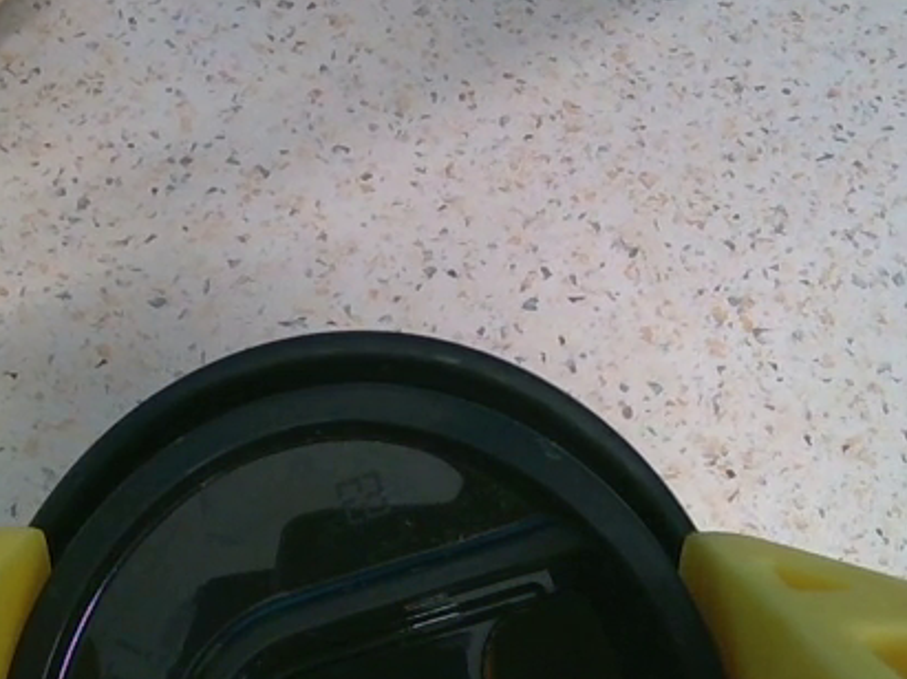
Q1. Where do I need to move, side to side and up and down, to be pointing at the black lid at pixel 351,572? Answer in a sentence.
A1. The in-plane displacement between the gripper axis and the black lid at pixel 351,572 amounts to 0.001 m left and 0.004 m up.

